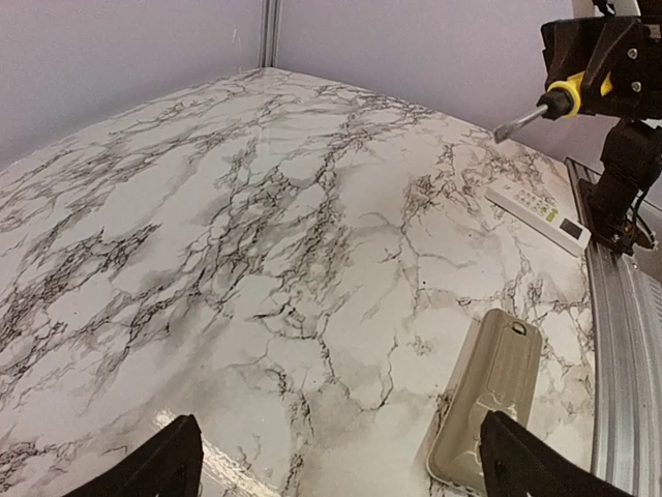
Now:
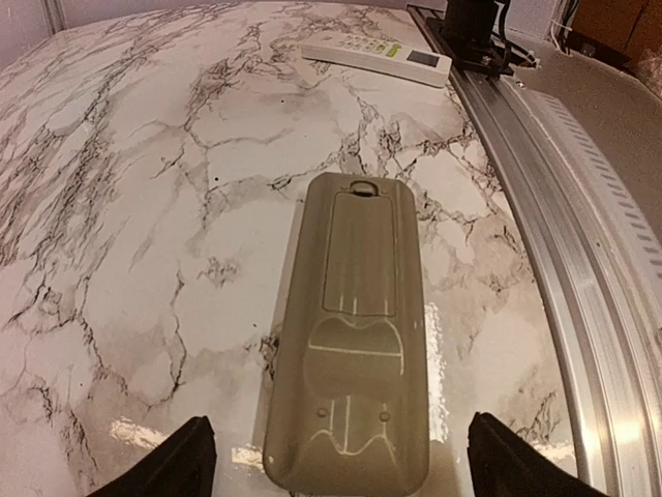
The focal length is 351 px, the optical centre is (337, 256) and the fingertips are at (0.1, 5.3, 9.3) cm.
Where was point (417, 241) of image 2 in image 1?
[537, 369]
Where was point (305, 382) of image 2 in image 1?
[469, 421]
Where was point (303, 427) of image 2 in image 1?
[463, 443]
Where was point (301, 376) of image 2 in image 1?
[467, 417]
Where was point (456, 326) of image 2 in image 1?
[541, 424]
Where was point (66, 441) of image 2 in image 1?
[293, 412]
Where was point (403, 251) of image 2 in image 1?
[530, 372]
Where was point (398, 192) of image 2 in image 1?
[535, 335]
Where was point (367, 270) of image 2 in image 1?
[511, 376]
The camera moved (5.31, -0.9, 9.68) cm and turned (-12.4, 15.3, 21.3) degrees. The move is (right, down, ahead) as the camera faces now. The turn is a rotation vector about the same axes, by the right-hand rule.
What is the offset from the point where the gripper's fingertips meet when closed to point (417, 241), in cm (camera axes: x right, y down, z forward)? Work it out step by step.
Match in image 1: (537, 369)
Lens distortion: too large to triangulate
Depth by eye ≈ 13.8 cm
Right of the camera = (x - centre x) · depth / focal length = (417 - 337) · 13.8 / 351 = 3.1 cm
Down from the camera = (y - centre y) · depth / focal length = (241 - 256) · 13.8 / 351 = -0.6 cm
Offset = (right, down, depth) - fingertips = (3.1, -0.6, 13.8) - (0.1, 5.3, 9.3) = (3.0, -5.9, 4.5) cm
If I closed now, would that point be between the fingertips? no
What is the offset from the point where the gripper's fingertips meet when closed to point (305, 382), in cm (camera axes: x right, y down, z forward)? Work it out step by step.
Match in image 1: (469, 421)
Lens distortion: too large to triangulate
Depth by eye ≈ 9.6 cm
Right of the camera ≈ -0.9 cm
Down from the camera ≈ 3.6 cm
Offset = (right, down, depth) - fingertips = (-0.9, 3.6, 9.6) - (0.1, 5.3, 9.3) = (-1.0, -1.7, 0.3) cm
If I closed now, would that point be between the fingertips? maybe
